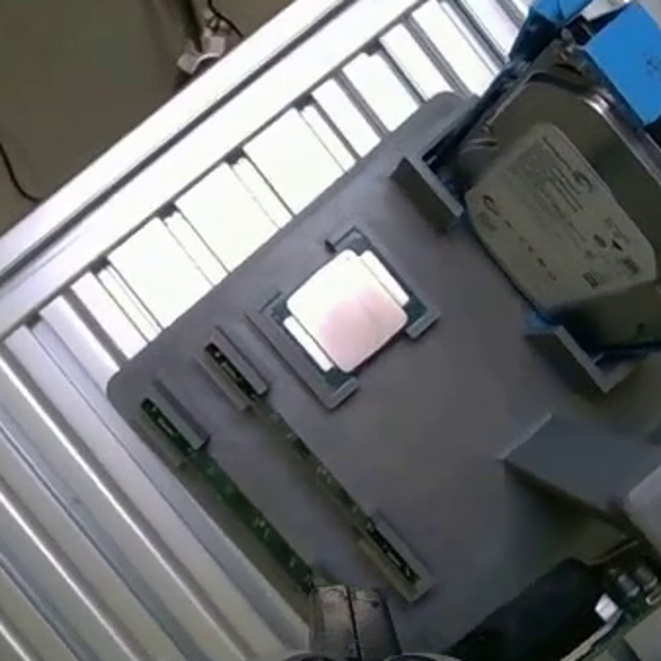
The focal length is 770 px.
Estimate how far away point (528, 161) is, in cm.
24.8
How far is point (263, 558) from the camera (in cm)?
35.5
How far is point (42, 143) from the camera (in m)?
1.176
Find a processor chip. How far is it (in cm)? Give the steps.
Location: (349, 311)
Edge pixels: (304, 348), (390, 274)
Size in pixels = √((390 − 304)² + (348 − 274)²) = 113 px
Real size ≈ 4.9 cm
Depth = focal length × real size / size in pixels = 770 × 4.9 / 113 = 33.4 cm
